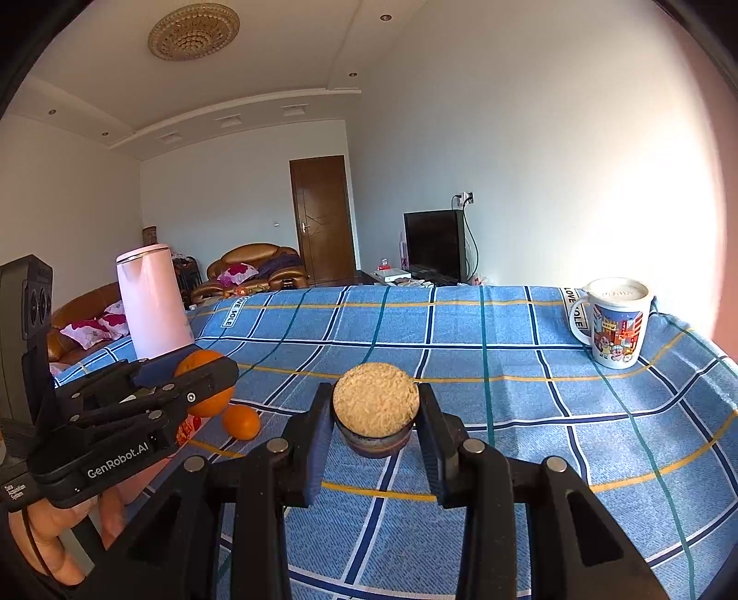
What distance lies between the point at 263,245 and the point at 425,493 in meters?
4.112

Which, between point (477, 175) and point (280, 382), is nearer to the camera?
point (280, 382)

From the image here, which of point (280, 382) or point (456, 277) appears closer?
point (280, 382)

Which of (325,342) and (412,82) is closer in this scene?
(325,342)

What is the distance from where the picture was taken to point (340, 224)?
441.0 cm

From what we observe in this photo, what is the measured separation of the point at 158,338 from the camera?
1.362ft

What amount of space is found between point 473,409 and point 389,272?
2.202m

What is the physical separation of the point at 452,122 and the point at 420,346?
1.797 metres

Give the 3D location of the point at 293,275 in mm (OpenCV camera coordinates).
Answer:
(-974, -523, 3355)

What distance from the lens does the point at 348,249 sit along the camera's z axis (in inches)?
180.06

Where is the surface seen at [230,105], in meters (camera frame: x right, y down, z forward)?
(-1.825, -2.729, 2.537)

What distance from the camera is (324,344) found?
42.0 centimetres

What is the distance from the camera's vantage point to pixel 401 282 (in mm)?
2101

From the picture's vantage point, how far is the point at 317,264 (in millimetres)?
4466

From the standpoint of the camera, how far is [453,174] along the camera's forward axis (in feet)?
5.517

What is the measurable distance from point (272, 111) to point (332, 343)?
13.701 ft

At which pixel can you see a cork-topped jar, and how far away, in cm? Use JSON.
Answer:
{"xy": [376, 411], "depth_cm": 10.1}

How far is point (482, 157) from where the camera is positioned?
1358 mm
